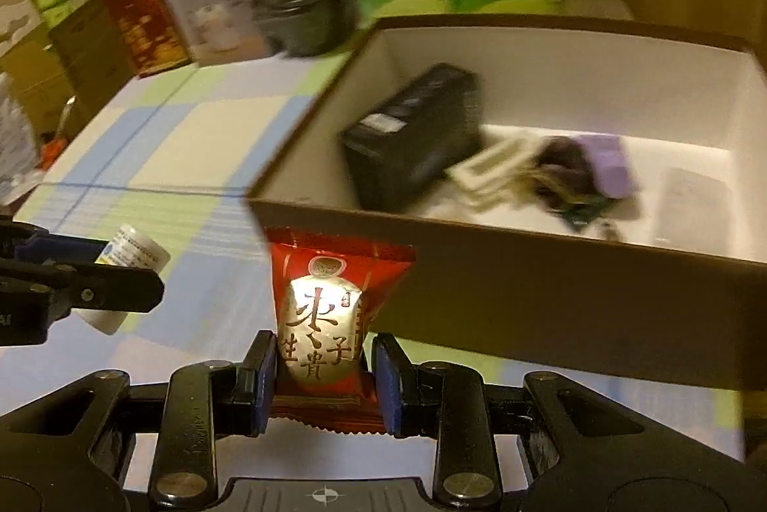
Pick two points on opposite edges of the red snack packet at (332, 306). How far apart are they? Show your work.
Physical size ~ 5.5 cm
Endpoints: (317, 425), (341, 237)
Size in pixels = sqrt((341 - 317)**2 + (425 - 237)**2) = 190 px
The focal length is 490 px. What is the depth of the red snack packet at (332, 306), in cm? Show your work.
Depth = focal length * physical size / size in pixels = 490 * 5.5 / 190 = 14.2 cm
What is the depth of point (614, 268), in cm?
19.1
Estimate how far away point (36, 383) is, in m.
0.364
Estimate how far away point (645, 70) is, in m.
0.325
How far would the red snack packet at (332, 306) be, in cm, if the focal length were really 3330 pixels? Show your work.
Depth = focal length * physical size / size in pixels = 3330 * 5.5 / 190 = 96.4 cm
